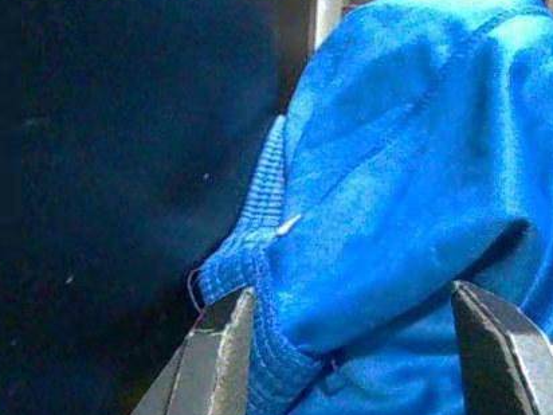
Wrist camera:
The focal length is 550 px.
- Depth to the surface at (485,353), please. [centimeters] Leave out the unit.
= 8.7
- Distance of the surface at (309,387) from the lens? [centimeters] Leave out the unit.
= 19.3
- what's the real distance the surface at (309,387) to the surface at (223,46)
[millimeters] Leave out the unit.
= 146
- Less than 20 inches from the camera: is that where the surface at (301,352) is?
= Yes
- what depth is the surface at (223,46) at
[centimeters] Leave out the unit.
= 23.9
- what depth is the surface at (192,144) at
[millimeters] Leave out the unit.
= 222
